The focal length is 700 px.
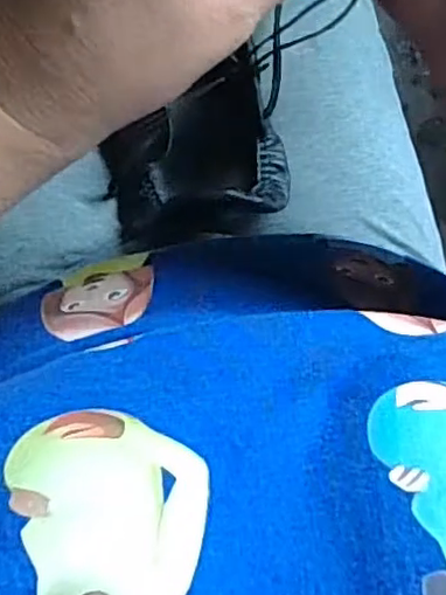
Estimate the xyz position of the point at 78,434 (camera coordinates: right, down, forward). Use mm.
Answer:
(-38, 34, 197)

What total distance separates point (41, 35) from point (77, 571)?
0.406ft

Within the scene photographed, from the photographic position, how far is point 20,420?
0.671 ft

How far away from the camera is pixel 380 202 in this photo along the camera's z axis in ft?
1.33

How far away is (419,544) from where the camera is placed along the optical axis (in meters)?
0.18

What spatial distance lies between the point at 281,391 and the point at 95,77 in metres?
0.10

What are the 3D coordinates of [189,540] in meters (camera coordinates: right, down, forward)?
(-0.008, 0.056, 0.184)

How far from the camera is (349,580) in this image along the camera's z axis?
179mm

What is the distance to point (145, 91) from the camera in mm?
176

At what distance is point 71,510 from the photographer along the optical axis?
18.1cm

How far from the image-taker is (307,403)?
0.21 metres

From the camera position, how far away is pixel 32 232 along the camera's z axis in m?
0.39

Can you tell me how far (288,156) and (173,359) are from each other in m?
0.21

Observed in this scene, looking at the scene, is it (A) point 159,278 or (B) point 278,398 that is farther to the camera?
(A) point 159,278

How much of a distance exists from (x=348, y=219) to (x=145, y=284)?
16.0 centimetres

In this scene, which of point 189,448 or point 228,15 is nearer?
point 228,15

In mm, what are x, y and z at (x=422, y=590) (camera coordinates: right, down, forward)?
(45, 64, 173)

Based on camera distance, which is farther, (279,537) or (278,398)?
(278,398)

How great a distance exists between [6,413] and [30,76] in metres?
0.09

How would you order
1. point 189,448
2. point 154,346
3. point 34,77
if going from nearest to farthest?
1. point 34,77
2. point 189,448
3. point 154,346

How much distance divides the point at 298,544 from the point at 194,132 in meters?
0.26

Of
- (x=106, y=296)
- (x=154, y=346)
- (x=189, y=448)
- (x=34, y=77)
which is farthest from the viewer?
(x=106, y=296)

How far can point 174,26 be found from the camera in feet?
0.54
